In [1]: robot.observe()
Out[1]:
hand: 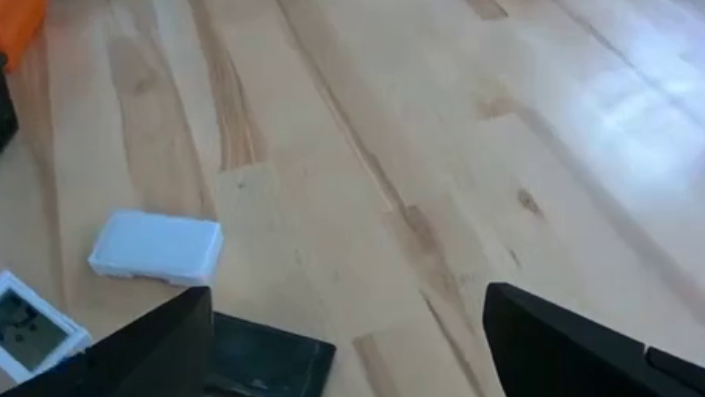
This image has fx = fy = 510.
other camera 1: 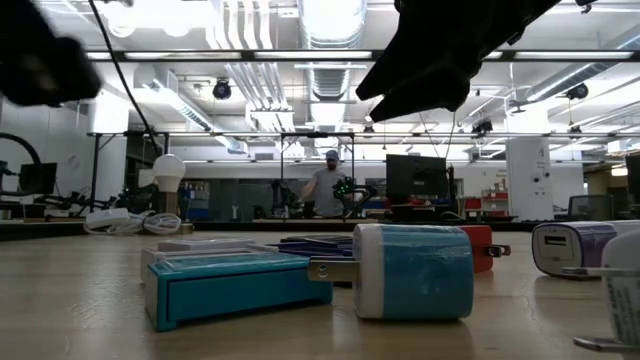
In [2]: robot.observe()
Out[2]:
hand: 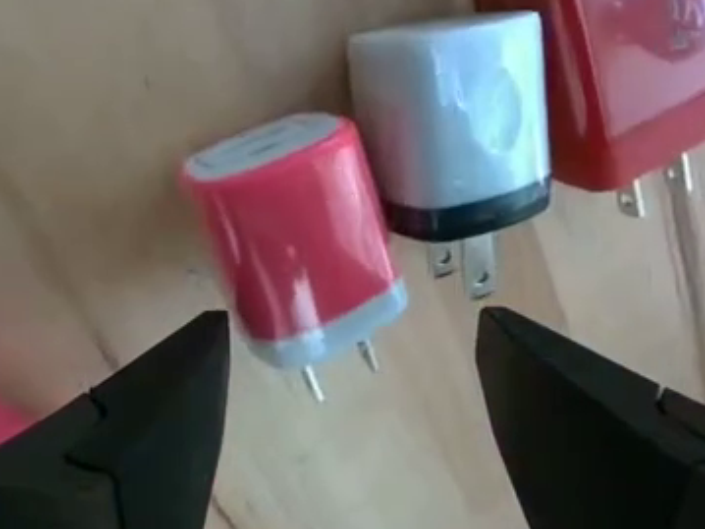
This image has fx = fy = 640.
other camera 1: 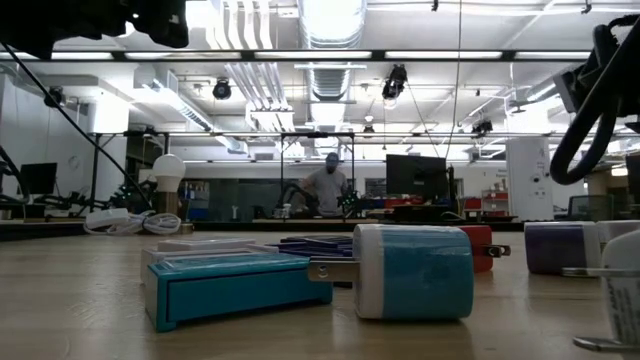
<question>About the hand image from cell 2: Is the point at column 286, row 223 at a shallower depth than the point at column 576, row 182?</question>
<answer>yep</answer>
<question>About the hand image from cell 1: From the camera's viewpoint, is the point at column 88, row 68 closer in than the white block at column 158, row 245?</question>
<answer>nope</answer>
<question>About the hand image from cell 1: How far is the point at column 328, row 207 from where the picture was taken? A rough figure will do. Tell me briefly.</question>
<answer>About 294 mm.</answer>
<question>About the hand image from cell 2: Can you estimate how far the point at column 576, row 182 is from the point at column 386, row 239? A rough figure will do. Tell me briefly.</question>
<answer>Close to 44 mm.</answer>
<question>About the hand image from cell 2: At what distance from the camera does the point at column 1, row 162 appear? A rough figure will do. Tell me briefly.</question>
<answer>106 mm or so.</answer>
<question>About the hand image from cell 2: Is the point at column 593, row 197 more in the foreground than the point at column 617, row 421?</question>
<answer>nope</answer>
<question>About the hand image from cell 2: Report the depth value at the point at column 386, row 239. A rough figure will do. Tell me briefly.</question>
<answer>Around 104 mm.</answer>
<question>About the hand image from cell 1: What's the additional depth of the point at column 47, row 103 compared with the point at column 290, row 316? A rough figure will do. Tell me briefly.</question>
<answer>About 91 mm further away.</answer>
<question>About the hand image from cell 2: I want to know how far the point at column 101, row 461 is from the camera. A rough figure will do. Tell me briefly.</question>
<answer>Roughly 60 mm.</answer>
